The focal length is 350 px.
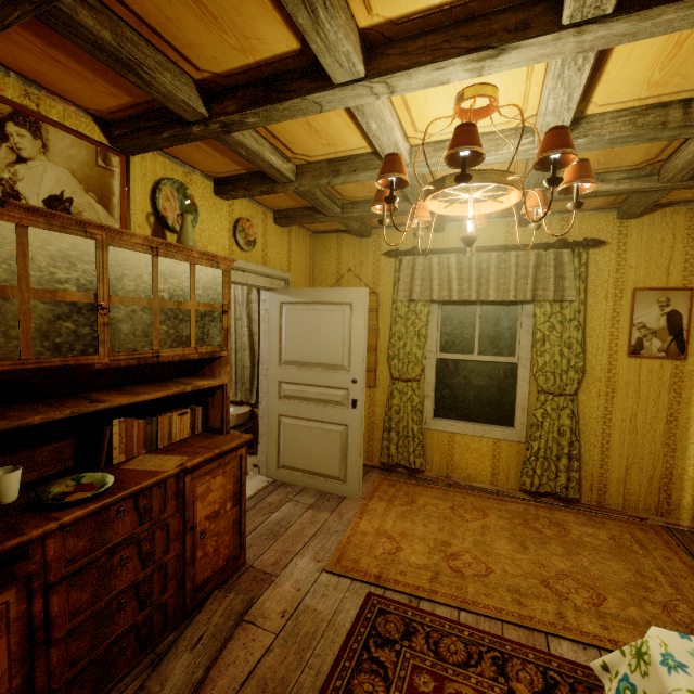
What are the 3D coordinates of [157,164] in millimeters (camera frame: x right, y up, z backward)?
(-1298, 1254, -2381)

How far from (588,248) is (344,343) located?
251 centimetres

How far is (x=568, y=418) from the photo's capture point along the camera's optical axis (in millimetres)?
3357

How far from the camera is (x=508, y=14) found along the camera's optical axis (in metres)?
1.24

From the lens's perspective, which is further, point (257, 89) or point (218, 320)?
point (218, 320)

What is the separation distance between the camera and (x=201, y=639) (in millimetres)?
1883

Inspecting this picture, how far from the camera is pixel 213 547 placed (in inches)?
87.9

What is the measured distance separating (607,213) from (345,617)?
3.97 m

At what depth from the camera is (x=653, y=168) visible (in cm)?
243

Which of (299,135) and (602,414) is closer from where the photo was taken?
(299,135)

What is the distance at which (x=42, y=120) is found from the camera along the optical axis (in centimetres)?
176

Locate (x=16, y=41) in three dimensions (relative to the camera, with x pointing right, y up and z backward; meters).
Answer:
(-1.40, 1.30, -1.47)

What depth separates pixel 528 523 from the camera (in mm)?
3152

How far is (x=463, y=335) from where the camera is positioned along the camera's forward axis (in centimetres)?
389

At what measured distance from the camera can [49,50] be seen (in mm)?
1516

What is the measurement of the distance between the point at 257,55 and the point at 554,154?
1.30m

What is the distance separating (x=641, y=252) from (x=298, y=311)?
326 centimetres

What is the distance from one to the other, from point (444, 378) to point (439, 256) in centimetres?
137

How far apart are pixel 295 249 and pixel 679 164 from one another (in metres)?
3.28

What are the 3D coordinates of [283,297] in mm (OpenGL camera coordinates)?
(-669, 521, -3662)

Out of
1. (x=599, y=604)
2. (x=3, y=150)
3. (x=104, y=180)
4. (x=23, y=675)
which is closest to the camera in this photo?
(x=23, y=675)

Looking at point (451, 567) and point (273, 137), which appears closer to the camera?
point (273, 137)

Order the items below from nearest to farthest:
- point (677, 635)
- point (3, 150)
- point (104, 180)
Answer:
point (677, 635) → point (3, 150) → point (104, 180)
